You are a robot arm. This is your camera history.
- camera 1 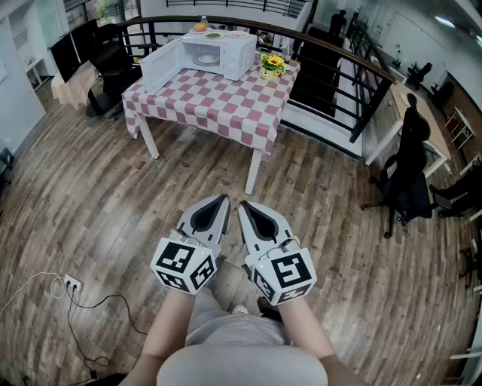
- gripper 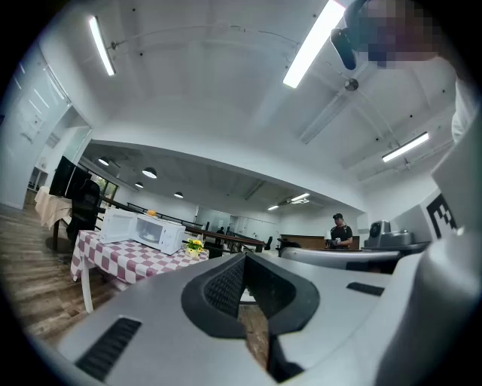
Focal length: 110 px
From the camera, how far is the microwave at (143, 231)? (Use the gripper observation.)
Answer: 0.92 m.
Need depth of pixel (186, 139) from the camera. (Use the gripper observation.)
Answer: 1.87 m.
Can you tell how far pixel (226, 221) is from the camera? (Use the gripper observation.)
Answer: 5.82 m.
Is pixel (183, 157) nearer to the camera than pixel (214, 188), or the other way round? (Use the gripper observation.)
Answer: Pixel (183, 157).
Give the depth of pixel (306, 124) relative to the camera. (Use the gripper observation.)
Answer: 2.07 m.
